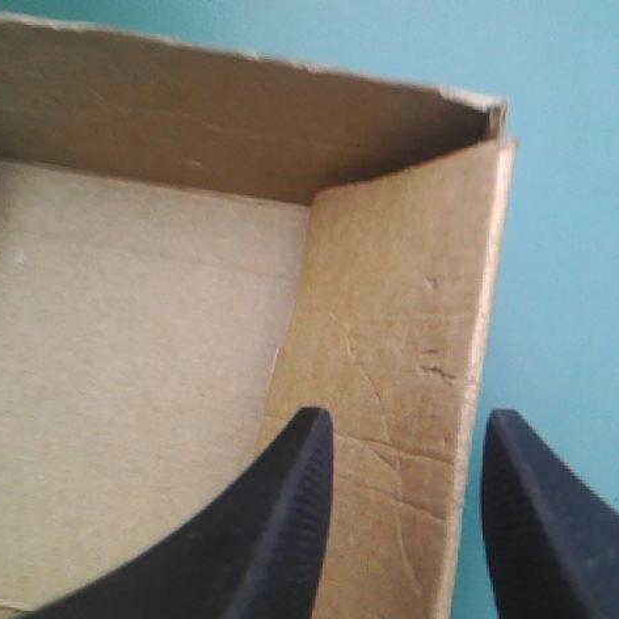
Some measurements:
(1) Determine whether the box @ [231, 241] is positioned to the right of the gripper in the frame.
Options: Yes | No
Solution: No
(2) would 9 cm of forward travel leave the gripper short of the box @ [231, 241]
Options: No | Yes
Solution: Yes
